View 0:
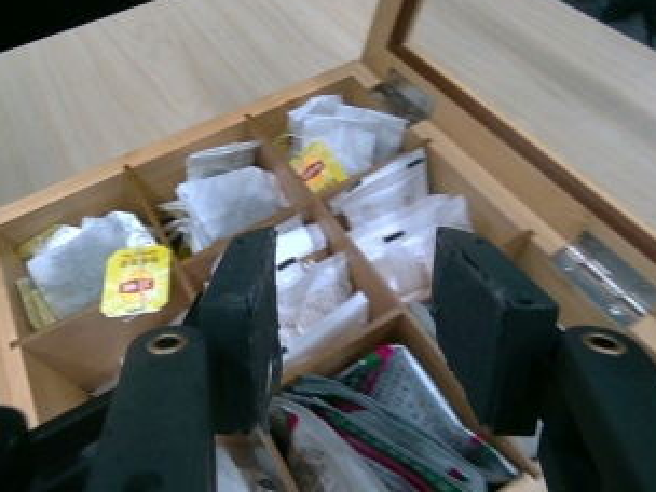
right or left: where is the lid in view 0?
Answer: right
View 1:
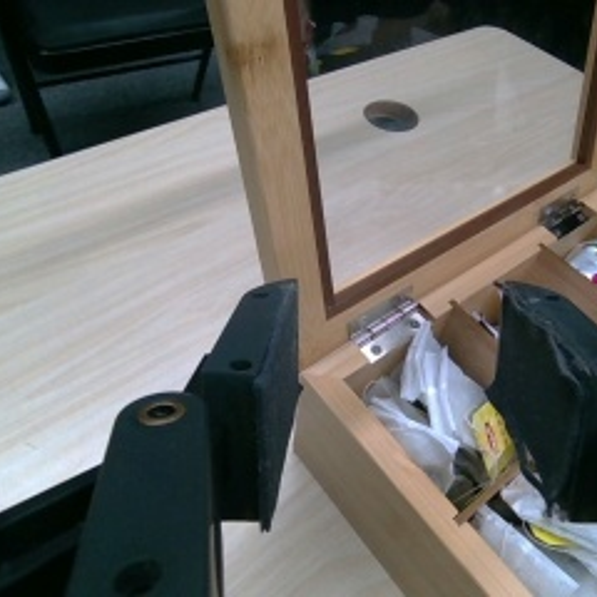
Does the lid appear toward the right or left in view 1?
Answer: right
